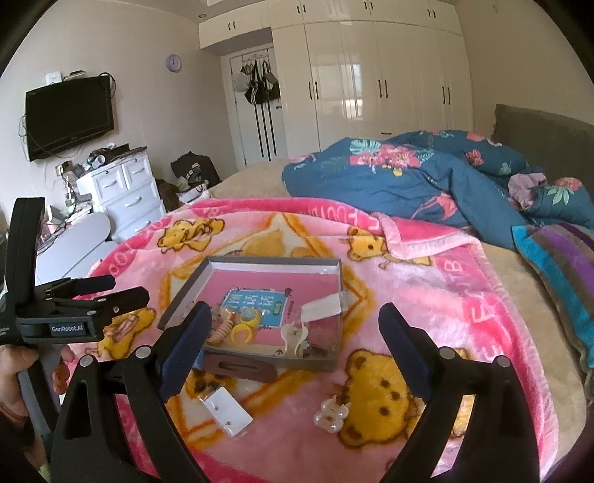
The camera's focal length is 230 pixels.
1. Does the surface at (x=173, y=179) fall at a range of less than 1.3 m from the camera?
no
2. Given the surface at (x=184, y=116) and the surface at (x=242, y=74), return the one farther from the camera.
surface at (x=242, y=74)
3. How far is the surface at (x=184, y=116) located from the surface at (x=295, y=60) (m)?
1.45
4. Length of the straight line joining the surface at (x=372, y=64) and the surface at (x=242, y=74) (m)?
1.87
